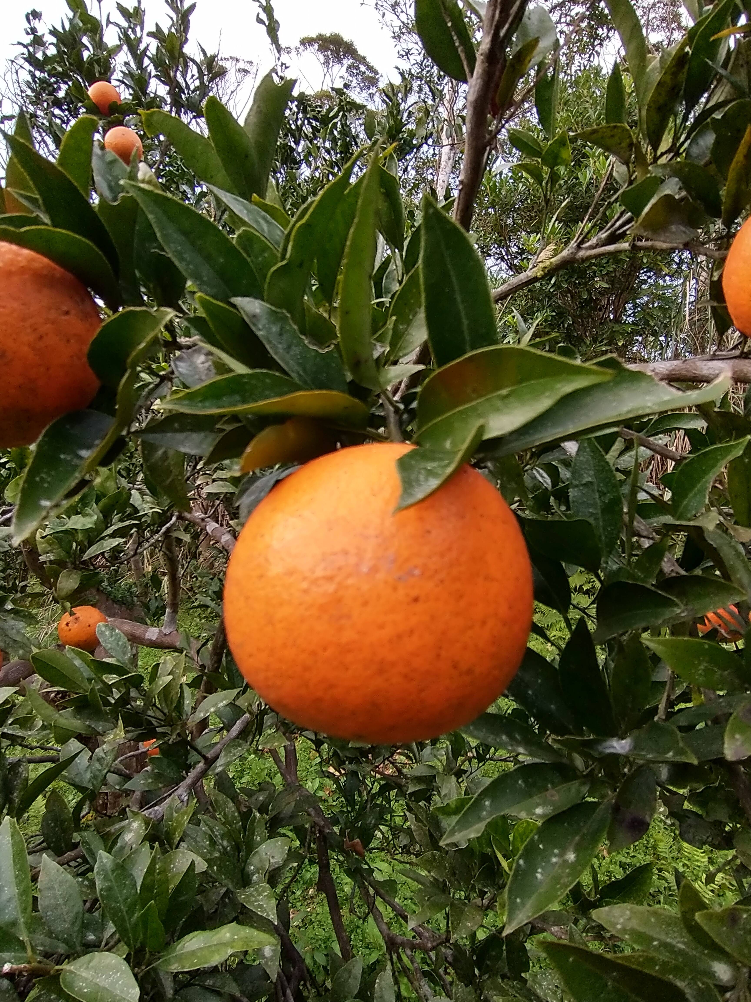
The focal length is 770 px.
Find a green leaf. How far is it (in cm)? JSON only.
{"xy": [359, 286], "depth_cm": 20.5}
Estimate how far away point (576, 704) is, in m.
0.27
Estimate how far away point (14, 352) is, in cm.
22.5
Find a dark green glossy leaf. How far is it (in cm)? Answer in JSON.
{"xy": [606, 408], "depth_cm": 19.7}
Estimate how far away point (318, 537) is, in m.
0.19
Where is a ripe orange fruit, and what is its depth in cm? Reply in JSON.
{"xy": [377, 599], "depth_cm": 18.8}
